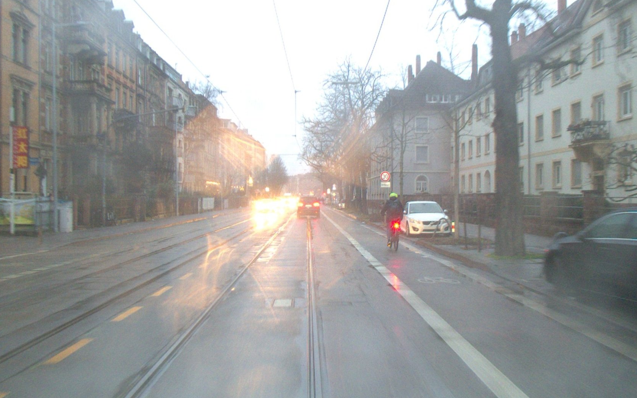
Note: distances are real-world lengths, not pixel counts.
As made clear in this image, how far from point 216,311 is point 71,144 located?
1505 inches

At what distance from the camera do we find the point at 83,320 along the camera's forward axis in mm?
8111

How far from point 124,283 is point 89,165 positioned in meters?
37.6

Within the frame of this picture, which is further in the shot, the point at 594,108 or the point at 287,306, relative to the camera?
the point at 594,108

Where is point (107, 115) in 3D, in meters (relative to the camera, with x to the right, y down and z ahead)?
(-16.05, -6.07, 46.76)

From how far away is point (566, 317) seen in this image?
27.7 feet

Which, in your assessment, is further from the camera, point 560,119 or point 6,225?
point 560,119

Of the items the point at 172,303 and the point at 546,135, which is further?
the point at 546,135

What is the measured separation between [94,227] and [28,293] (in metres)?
21.2

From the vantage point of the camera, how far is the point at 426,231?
24.6 m

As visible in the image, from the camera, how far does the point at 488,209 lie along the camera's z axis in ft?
100

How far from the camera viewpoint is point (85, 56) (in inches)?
1770

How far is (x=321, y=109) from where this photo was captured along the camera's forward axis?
59.1m

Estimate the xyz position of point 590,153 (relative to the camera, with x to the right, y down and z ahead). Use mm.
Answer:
(14471, -2317, 32582)

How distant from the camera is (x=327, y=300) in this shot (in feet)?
32.2

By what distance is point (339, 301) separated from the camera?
381 inches

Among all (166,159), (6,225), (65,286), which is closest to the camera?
(65,286)

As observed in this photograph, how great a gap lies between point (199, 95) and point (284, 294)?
59.8 m

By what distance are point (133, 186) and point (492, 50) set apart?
48.9m

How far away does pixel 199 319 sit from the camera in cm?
829

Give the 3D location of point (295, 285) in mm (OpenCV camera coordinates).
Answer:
(-441, 1543, 11510)

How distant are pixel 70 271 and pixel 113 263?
5.34ft

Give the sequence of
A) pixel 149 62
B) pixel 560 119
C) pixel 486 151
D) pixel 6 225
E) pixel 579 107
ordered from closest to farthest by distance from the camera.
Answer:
pixel 6 225, pixel 579 107, pixel 560 119, pixel 486 151, pixel 149 62
